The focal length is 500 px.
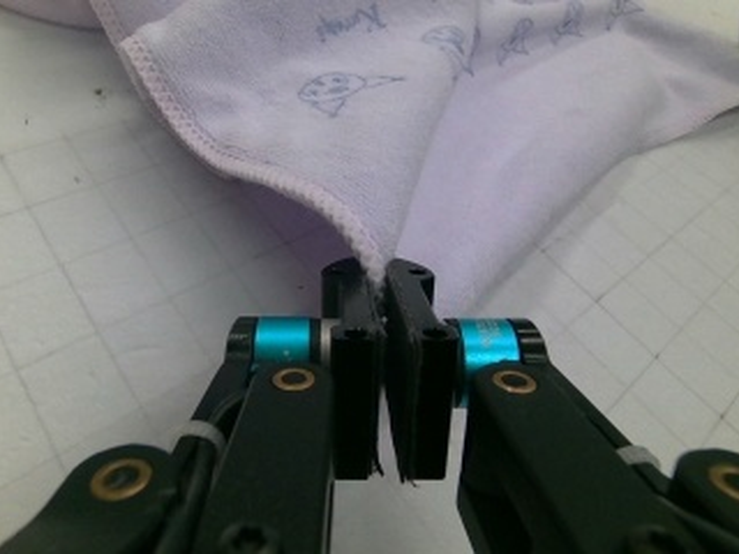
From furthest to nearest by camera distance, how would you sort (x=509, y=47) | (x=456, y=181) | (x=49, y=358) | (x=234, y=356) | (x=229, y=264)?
(x=509, y=47) > (x=456, y=181) > (x=229, y=264) > (x=49, y=358) > (x=234, y=356)

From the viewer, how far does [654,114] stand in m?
0.258

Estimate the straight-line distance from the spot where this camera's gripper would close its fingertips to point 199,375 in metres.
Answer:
0.047

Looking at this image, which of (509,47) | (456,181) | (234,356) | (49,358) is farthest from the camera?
(509,47)

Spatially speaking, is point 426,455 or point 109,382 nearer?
point 426,455

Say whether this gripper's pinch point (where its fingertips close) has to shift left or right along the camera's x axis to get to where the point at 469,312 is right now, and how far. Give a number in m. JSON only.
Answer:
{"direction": "right", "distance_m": 0.030}

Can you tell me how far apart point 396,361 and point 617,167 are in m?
0.189

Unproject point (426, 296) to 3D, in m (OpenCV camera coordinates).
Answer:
(0.011, 0.004, 0.100)

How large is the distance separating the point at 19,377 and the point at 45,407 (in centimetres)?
1.0

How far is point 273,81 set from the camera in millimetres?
163

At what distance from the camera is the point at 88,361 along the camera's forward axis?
115 mm

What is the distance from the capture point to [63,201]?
13.9 cm

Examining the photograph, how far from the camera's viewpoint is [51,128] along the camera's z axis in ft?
0.503

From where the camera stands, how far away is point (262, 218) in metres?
0.157

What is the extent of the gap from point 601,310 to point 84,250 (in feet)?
0.536

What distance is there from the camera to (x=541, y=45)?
10.03 inches

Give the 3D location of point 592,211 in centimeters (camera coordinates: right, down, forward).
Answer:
(8.8, -2.6, 20.7)

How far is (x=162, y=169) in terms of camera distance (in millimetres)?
156

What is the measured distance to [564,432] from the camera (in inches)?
2.49

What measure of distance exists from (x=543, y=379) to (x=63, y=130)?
0.529 ft

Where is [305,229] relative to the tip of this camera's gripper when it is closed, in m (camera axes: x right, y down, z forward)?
(-0.020, -0.021, 0.046)

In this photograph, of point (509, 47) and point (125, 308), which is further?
point (509, 47)

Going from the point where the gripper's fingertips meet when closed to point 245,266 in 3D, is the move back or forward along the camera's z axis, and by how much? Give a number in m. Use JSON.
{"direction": "forward", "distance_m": 0.031}

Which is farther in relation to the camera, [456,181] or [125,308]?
[456,181]

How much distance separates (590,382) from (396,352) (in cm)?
9.4

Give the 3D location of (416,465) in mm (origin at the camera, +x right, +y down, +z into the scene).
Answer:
(7, 30, 82)

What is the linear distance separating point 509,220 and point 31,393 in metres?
0.152
